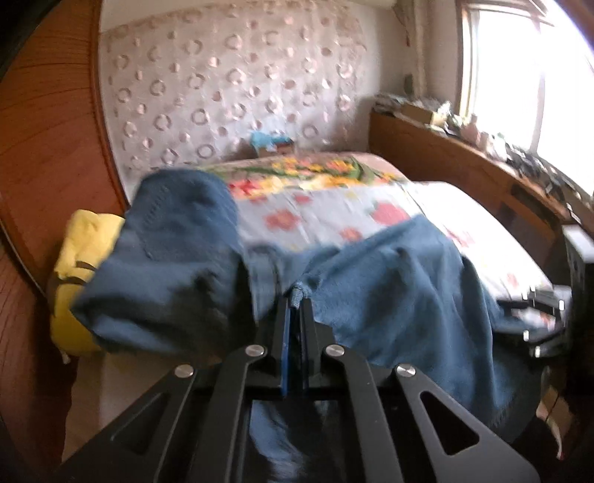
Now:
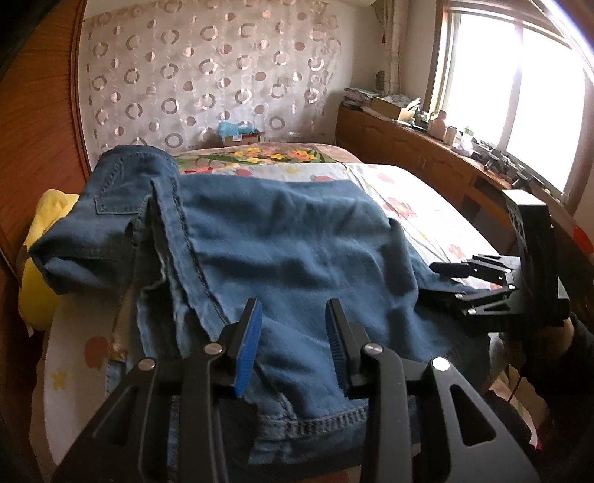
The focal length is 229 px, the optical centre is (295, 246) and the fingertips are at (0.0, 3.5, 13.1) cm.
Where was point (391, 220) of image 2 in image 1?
[463, 258]
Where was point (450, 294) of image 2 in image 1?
[520, 335]
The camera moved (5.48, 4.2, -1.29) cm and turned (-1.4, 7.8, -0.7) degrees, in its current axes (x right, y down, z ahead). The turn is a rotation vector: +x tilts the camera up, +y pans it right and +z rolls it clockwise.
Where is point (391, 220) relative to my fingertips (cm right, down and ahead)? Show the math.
In image 1: (463, 258)
Lens distortion: too large to triangulate
Depth ≈ 26.4 cm
Right of the camera ≈ 12.0 cm
Down from the camera ≈ -3.3 cm
From the fingertips = (right, down, depth) - fingertips = (12.0, -3.3, 26.4) - (0.0, 3.5, 13.1) = (12.0, -6.8, 13.3) cm
Would the fingertips close on that exact spot? no
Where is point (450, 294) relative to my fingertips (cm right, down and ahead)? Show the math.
In image 1: (520, 335)
Lens distortion: too large to triangulate
Depth ≈ 17.2 cm
Right of the camera ≈ 14.4 cm
Down from the camera ≈ 4.4 cm
From the fingertips = (right, down, depth) - fingertips = (14.4, 4.4, 17.2) - (0.0, 3.5, 13.1) = (14.4, 0.9, 4.1) cm
Would the fingertips close on that exact spot? no
